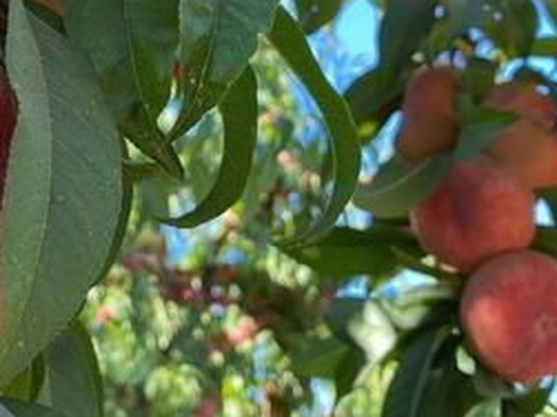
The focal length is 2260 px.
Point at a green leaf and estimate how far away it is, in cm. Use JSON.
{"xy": [52, 194], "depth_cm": 49.2}
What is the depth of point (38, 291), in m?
0.471
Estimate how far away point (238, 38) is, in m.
0.538
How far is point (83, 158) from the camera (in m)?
0.506
